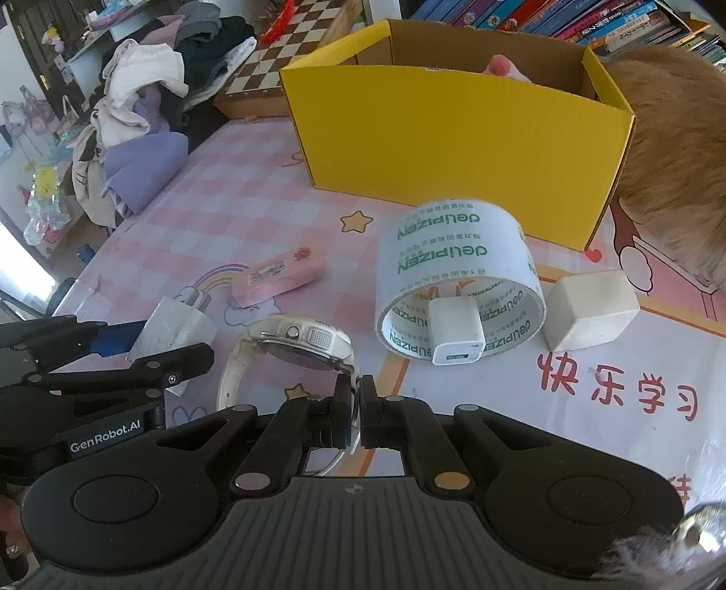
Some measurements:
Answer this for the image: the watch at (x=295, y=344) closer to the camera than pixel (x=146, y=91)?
yes
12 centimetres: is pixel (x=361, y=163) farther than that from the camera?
yes
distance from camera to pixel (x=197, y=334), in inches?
7.3 inches
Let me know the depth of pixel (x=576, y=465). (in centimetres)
5.0 centimetres
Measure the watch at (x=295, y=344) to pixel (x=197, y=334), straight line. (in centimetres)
8.1 centimetres
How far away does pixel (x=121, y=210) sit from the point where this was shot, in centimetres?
34.2 centimetres
